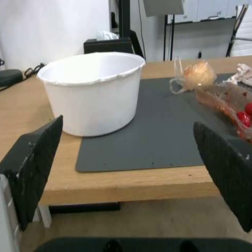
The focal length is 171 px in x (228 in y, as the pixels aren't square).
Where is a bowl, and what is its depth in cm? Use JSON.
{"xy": [93, 92], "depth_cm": 28.6}
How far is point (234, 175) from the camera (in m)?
0.086
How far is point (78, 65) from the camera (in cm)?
46.3
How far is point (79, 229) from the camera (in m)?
1.142
